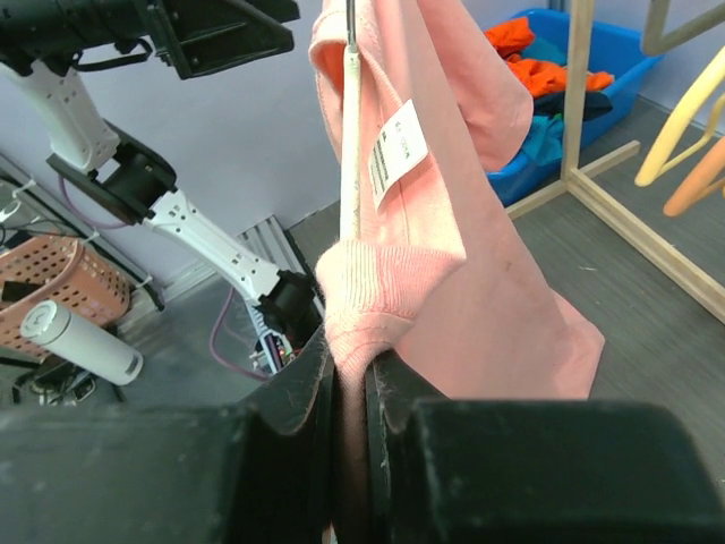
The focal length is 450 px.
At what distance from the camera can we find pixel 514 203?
77.6 cm

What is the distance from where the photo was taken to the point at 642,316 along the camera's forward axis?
614 mm

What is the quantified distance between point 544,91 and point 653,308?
0.36 metres

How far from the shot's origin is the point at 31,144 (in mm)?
657

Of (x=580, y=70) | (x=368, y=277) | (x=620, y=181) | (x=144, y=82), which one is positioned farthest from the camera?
(x=620, y=181)

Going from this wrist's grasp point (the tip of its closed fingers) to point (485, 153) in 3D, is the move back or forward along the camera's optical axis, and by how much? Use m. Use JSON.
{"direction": "forward", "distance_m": 0.139}

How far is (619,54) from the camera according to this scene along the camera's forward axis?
79.3 centimetres

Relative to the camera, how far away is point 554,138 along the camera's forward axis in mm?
657

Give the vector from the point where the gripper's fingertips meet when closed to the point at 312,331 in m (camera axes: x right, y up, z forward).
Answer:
(-0.071, -0.072, 0.584)

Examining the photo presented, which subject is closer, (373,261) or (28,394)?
(373,261)

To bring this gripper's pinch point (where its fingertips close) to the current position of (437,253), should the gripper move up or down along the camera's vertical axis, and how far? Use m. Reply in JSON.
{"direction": "up", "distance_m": 0.025}

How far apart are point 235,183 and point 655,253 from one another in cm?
73.5

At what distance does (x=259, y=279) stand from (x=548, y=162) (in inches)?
18.28

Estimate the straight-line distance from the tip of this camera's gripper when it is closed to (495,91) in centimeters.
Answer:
19.3

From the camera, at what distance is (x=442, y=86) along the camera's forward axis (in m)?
0.22

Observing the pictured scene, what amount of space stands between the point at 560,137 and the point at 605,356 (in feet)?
1.10

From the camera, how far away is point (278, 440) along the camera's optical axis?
0.04m

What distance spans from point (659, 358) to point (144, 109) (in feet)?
2.78

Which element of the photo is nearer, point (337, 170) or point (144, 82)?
point (144, 82)

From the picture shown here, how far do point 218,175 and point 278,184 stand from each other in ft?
0.42

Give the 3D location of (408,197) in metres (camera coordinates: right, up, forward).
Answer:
(0.017, 0.026, 0.144)

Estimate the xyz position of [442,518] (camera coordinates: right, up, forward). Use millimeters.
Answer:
(6, -17, 32)

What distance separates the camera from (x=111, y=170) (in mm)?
589

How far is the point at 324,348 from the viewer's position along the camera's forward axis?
4.52 inches

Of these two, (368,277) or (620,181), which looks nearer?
(368,277)

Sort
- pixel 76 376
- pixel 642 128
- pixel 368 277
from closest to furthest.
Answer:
pixel 368 277 → pixel 642 128 → pixel 76 376

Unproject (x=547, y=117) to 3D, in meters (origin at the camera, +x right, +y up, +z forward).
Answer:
(0.273, 0.228, 0.630)
